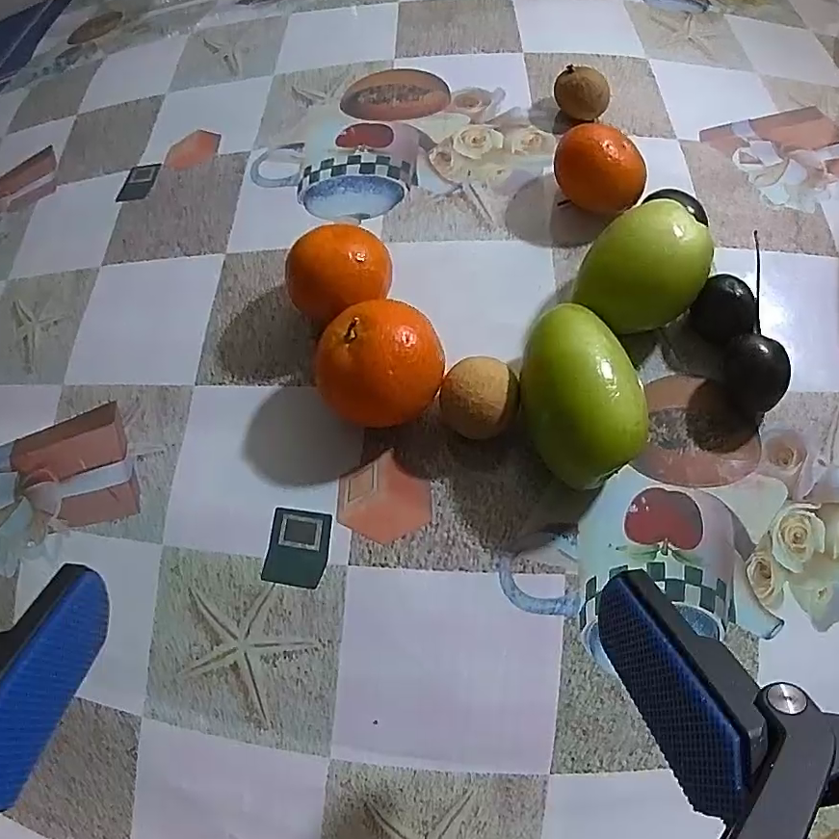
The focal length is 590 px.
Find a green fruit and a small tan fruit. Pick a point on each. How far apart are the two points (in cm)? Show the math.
Green fruit: at (581, 393), depth: about 15.4 cm
Small tan fruit: at (480, 393), depth: about 17.1 cm
Offset across the image: about 2.5 cm
Depth offset = 17.1 - 15.4 = 1.7 cm
Distance = sqrt(offset across the image^2 + depth offset^2) = sqrt(2.5^2 + 1.7^2) = 3.0 cm
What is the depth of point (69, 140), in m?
0.309
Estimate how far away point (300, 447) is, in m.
0.200
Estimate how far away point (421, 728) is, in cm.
15.5
